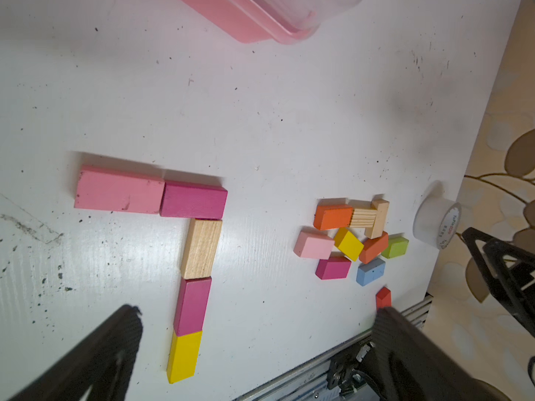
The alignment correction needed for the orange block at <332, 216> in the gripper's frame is 102 mm right and 111 mm down.
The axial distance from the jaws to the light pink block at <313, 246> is 200 mm.
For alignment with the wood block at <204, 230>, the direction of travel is left.
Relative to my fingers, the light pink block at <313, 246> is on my right.
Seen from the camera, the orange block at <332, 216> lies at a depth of 343 mm.
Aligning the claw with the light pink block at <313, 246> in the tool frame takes 74 mm right and 141 mm down.
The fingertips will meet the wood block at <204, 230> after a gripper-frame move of 54 mm left, 66 mm down and 135 mm forward.
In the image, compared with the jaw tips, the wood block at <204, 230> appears higher.
